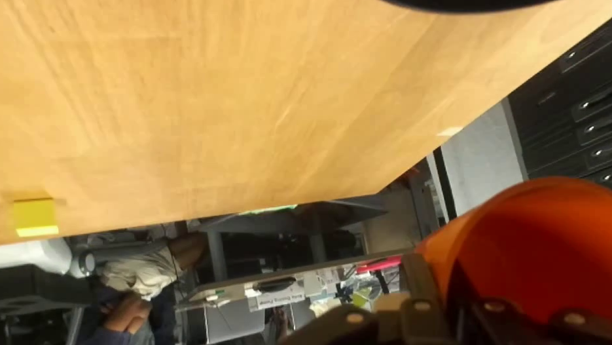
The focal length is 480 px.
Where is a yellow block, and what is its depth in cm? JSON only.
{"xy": [36, 218], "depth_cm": 47.3}
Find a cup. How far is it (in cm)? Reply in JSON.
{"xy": [567, 251], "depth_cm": 19.0}
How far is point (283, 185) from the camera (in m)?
0.62
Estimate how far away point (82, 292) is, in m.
1.87
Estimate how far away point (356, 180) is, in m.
0.67
